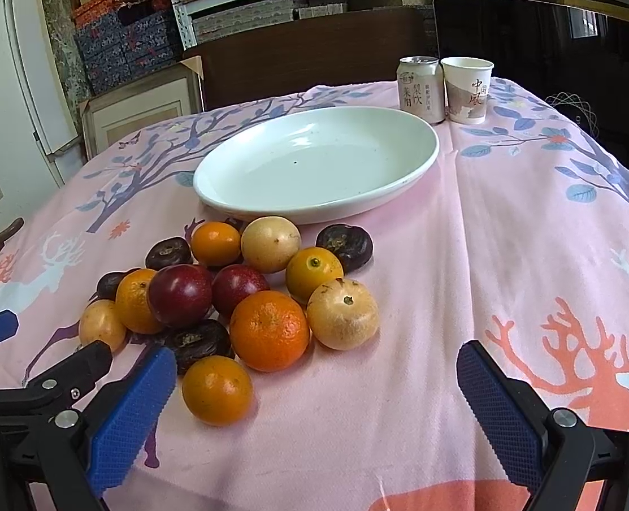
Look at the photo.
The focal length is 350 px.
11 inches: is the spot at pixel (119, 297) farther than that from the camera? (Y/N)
N.
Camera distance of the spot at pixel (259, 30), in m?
1.049
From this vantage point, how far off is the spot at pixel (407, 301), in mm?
217
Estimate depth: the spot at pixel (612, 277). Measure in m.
0.179
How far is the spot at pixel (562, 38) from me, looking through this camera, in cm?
77.6
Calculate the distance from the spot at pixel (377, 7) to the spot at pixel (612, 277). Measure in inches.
49.0
